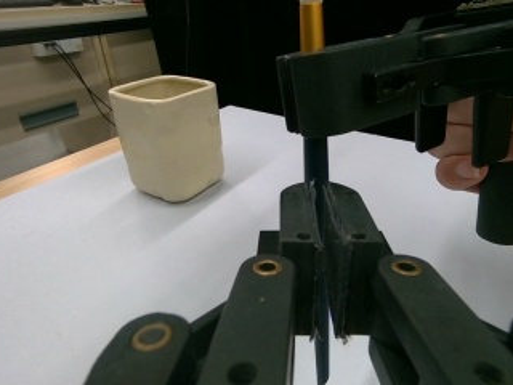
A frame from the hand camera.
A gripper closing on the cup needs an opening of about 9.4 centimetres.
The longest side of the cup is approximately 13.6 centimetres.
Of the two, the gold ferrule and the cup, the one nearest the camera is the gold ferrule.
